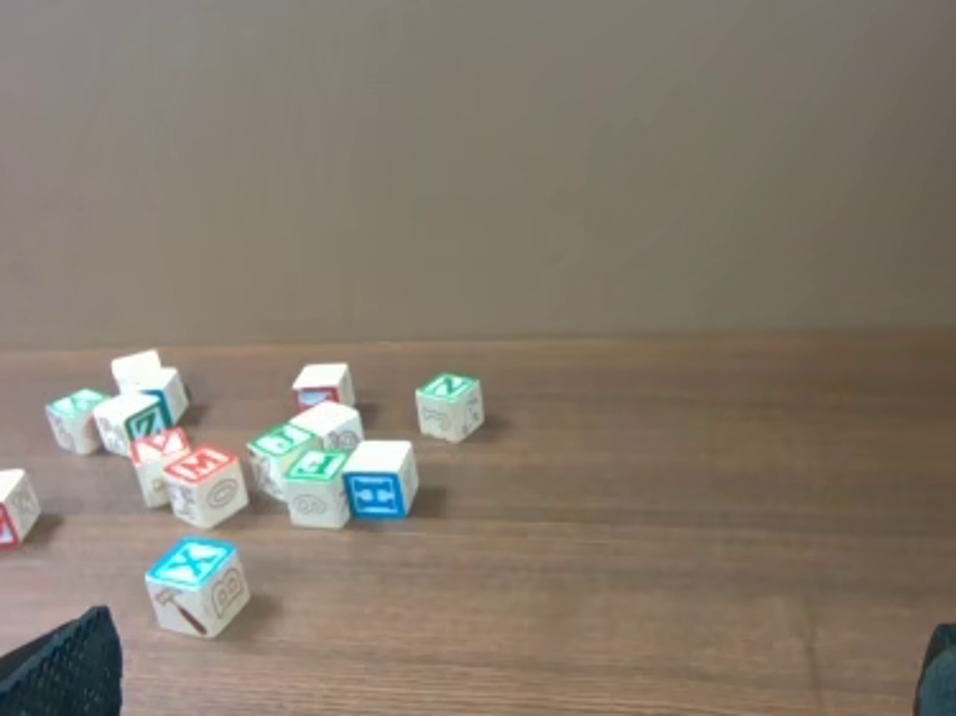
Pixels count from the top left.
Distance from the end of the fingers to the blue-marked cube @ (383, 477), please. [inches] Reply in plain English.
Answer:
From the fingertips, the distance to the blue-marked cube @ (383, 477) comes to 13.4 inches.
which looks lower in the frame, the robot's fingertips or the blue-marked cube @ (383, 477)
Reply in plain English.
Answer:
The robot's fingertips are lower in the frame.
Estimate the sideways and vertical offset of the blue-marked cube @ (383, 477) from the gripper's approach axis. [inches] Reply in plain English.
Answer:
To line the gripper up with the blue-marked cube @ (383, 477) in its own frame, it should move 2.8 inches left and 6.3 inches down.
